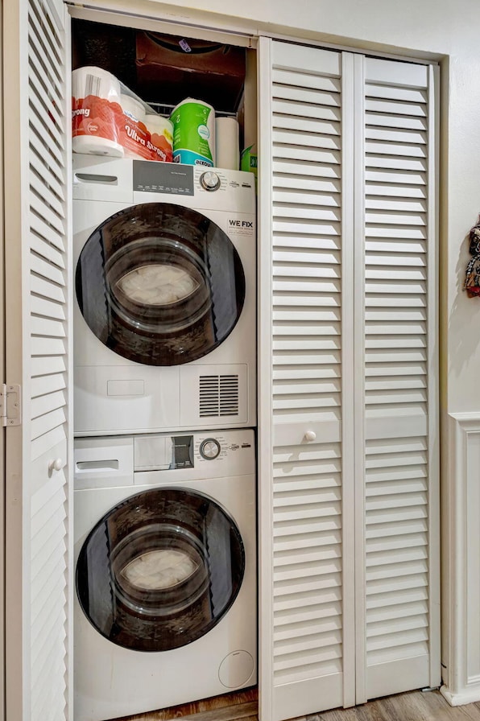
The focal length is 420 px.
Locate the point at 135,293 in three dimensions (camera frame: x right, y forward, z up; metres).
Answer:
(-0.33, 1.31, 0.21)

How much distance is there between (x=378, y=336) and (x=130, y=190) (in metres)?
0.93

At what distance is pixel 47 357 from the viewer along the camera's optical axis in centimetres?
104

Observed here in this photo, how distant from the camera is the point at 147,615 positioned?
1335 mm

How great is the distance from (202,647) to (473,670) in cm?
94

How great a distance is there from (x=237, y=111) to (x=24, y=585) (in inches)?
70.0

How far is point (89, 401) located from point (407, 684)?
4.77 ft

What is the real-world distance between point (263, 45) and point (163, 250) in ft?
2.30

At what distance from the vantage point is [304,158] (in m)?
1.34

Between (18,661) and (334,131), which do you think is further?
(334,131)

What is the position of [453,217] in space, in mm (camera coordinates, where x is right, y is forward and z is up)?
(736, 1448, 494)

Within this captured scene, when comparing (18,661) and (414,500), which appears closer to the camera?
(18,661)

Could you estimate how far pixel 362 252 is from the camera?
1.40 metres

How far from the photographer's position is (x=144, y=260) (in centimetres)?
131

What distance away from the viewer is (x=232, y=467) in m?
1.42

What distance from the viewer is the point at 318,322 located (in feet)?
4.54

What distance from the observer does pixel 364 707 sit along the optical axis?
4.70ft

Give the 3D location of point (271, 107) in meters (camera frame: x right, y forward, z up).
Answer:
(0.10, 1.30, 0.79)

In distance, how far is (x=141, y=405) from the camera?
1328 millimetres

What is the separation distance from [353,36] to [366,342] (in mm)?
971
